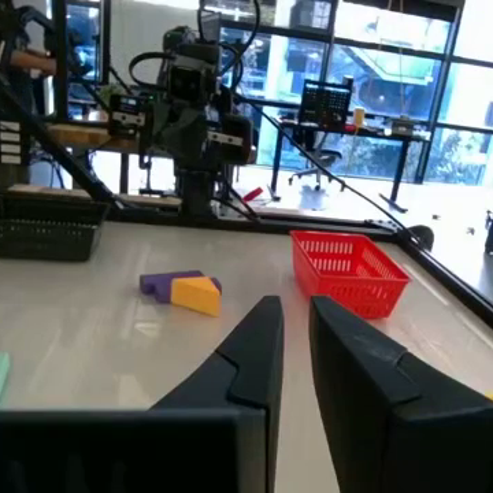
- Would the gripper's fingertips pass the orange block near (193, 289) on a forward move of 20 inches? Return a boolean.
- true
- Hey, can you tell whether the gripper is left or right of the orange block near (193, 289) in this picture?
- right
